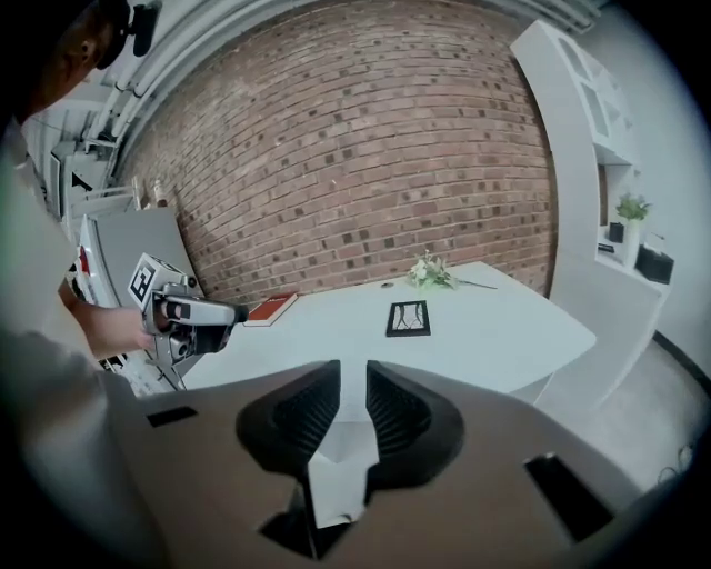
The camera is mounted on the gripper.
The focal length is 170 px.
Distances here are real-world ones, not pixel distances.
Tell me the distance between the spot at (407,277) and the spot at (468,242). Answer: 336 mm.
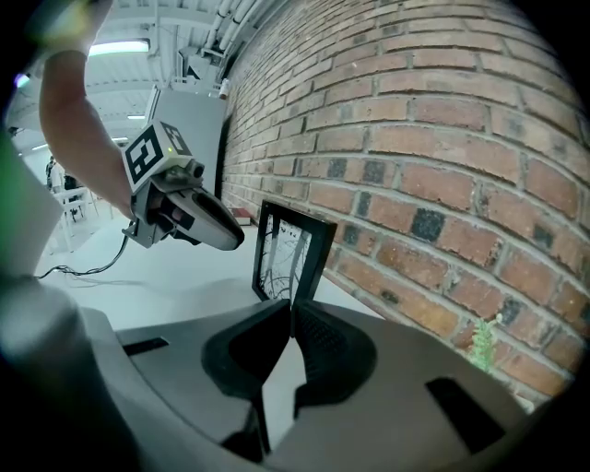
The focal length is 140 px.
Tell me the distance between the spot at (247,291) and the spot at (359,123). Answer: 365 mm.
